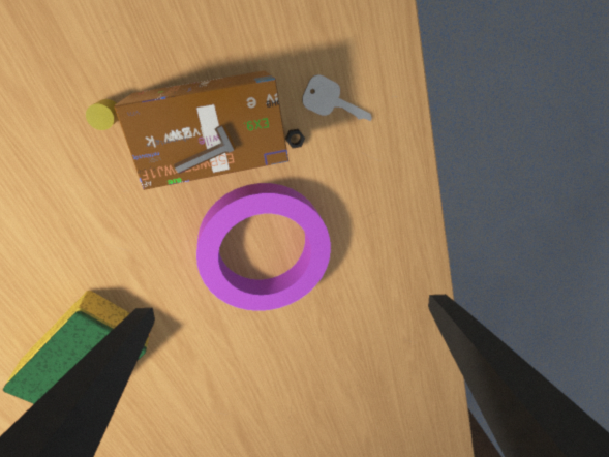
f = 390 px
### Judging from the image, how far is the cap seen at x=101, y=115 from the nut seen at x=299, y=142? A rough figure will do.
It comes to 14 cm.

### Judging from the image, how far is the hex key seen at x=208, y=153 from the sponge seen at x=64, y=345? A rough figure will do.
It comes to 20 cm.

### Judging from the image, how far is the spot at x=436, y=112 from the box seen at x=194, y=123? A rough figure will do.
It comes to 107 cm.

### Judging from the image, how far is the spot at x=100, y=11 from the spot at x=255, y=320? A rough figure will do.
It comes to 27 cm.

